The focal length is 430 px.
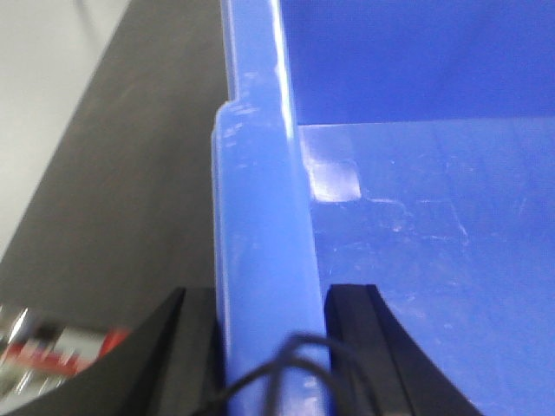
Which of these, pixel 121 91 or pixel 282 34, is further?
pixel 121 91

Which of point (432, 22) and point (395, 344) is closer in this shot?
point (395, 344)

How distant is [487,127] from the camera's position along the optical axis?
12.78 inches

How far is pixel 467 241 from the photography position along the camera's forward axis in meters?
0.292

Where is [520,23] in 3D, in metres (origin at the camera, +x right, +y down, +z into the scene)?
(0.138, -0.090, 0.235)

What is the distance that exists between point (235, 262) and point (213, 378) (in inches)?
0.98

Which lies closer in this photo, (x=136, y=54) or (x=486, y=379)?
(x=486, y=379)

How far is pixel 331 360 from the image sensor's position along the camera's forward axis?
0.088 m

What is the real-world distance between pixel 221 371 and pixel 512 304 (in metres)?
0.254

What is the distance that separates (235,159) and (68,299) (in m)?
0.385

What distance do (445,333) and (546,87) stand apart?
18.0 centimetres

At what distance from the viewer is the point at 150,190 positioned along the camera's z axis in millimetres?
510

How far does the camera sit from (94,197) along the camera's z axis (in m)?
0.509

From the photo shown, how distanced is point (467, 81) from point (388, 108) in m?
0.053

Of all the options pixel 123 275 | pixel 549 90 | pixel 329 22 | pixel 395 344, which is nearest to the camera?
pixel 395 344

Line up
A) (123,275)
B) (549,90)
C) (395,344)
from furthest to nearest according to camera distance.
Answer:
1. (123,275)
2. (549,90)
3. (395,344)

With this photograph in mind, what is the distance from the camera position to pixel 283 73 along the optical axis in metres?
0.131

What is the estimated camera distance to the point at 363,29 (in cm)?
23.3

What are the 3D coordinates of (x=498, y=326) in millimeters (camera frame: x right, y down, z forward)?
(143, 86, 269)

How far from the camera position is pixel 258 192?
0.359ft

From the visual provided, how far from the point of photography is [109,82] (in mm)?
681

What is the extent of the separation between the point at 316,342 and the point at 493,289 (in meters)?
0.235

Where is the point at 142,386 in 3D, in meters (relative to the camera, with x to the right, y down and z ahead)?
(-0.021, 0.033, 0.071)
